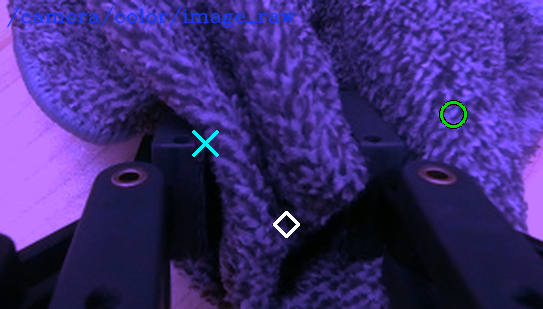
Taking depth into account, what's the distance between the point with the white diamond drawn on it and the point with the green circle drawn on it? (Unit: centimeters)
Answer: 4 cm
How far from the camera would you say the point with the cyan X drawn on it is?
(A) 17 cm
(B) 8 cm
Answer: (B)
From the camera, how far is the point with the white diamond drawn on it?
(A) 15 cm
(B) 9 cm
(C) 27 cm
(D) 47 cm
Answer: (B)
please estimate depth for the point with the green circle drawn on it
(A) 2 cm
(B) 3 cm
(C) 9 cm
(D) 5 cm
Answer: (C)
